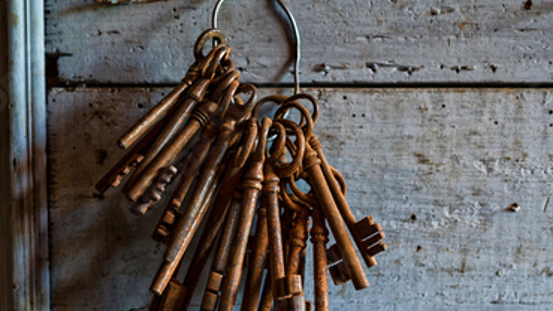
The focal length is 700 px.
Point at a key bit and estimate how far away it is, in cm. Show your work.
Location: (156, 190)
Opposite edges: (136, 213), (174, 166)
Size in pixels = √((174 − 136)² + (213 − 166)²) = 60 px
Real size ≈ 3.0 cm
Distance = focal length × real size / size in pixels = 700 × 3.0 / 60 = 35.0 cm
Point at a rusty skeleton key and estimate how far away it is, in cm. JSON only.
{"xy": [278, 275], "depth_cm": 34.6}
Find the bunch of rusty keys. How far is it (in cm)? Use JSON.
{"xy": [230, 210], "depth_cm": 37.4}
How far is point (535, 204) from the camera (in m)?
0.435
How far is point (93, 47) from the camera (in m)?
0.419
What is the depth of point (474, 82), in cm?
43.0
